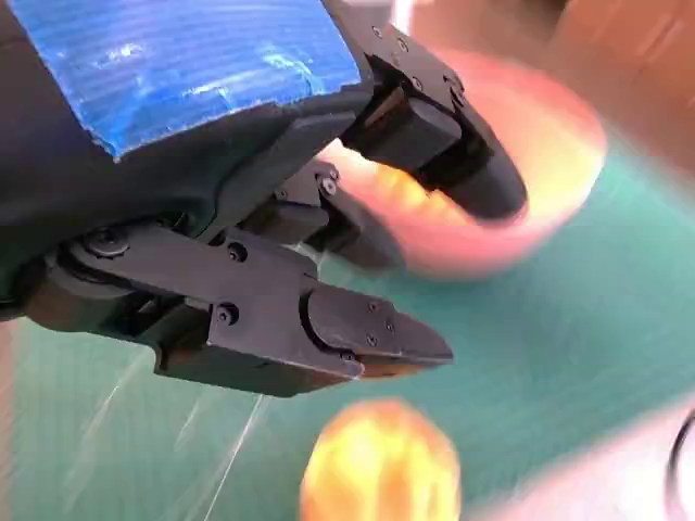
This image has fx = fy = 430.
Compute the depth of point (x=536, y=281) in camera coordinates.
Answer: I'd estimate 33.2 cm.
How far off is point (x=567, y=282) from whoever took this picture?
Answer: Looks like 33.3 cm.
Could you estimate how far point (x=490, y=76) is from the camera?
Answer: Approximately 36.0 cm.
